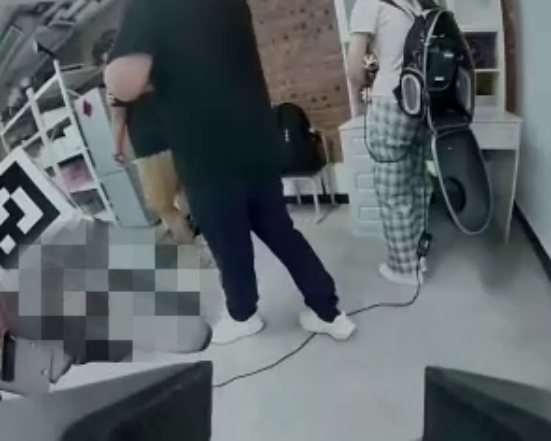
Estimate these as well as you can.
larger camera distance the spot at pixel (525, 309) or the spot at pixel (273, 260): The spot at pixel (273, 260).
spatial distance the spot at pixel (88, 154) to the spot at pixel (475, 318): 377.4 cm.
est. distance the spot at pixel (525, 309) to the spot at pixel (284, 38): 245.2 cm.
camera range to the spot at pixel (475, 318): 101.3 cm.
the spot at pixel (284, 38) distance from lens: 210.2 cm.
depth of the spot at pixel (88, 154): 297.3 cm.
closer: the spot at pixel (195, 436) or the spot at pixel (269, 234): The spot at pixel (195, 436).
